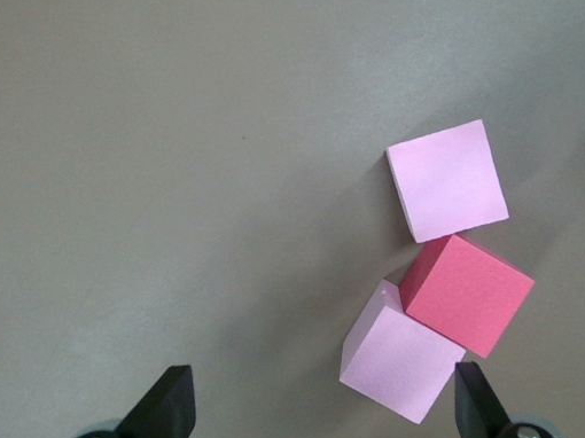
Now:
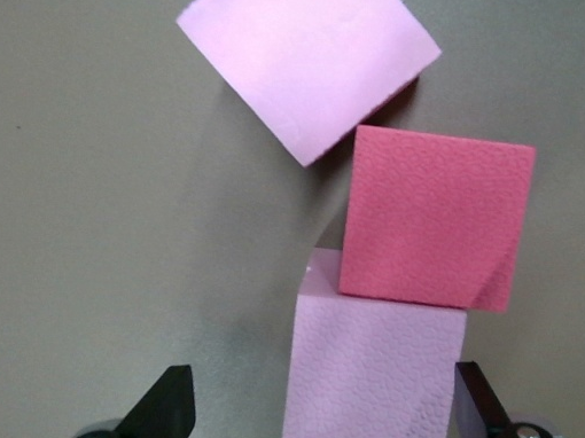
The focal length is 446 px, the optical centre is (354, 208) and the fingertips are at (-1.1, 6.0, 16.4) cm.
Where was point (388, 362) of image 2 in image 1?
[415, 359]
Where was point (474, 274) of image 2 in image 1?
[477, 331]
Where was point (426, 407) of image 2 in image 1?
[423, 391]
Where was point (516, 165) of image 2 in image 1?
[521, 286]
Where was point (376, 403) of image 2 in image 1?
[399, 379]
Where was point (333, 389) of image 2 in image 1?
[379, 362]
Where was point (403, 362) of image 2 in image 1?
[422, 363]
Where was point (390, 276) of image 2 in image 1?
[435, 315]
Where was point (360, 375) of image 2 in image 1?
[397, 360]
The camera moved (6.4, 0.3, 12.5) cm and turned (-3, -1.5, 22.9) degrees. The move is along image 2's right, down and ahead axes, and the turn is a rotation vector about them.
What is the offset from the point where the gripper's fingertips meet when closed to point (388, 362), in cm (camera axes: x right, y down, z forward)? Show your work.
Match in image 1: (415, 359)
Lens distortion: small
With the camera's turn undone = (415, 359) rotated by (3, 1.5, -22.9) degrees = (475, 297)
Disparity in x = 475 − 388 = 87 px
Pixels from centre = 475 − 354 = 121 px
Depth = (focal length × move right − pixels from centre × move ahead) / disparity = (446 × 6.4 − 121 × 12.5) / 87 = (2854.4 − 1512.5) / 87 = 1341.9 / 87 = 15.4 cm
Right of the camera = (x − centre x) × depth / focal length = (388 − 354) × 15.4 / 446 = 1.2 cm
Down from the camera = (y − centre y) × depth / focal length = (362 − 208) × 15.4 / 446 = 5.3 cm
From the fingertips = (right, down, depth) − fingertips = (1.2, 5.3, 15.4) − (-1.1, 6.0, 16.4) = (2.3, -0.7, -1.0) cm
Would the fingertips close on that exact spot? maybe
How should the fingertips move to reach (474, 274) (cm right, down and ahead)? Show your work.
Match in image 1: (477, 331)
Lens distortion: small
With the camera's turn undone = (477, 331) rotated by (3, 1.5, -22.9) degrees = (522, 248)
Disparity in x = 522 − 474 = 48 px
Pixels from centre = 522 − 354 = 168 px
Depth = (focal length × move right − pixels from centre × move ahead) / disparity = (446 × 6.4 − 168 × 12.5) / 48 = (2854.4 − 2100) / 48 = 754.4 / 48 = 15.7 cm
Right of the camera = (x − centre x) × depth / focal length = (474 − 354) × 15.7 / 446 = 4.2 cm
Down from the camera = (y − centre y) × depth / focal length = (274 − 208) × 15.7 / 446 = 2.3 cm
From the fingertips = (right, down, depth) − fingertips = (4.2, 2.3, 15.7) − (-1.1, 6.0, 16.4) = (5.3, -3.7, -0.7) cm
Would the fingertips close on that exact spot? no
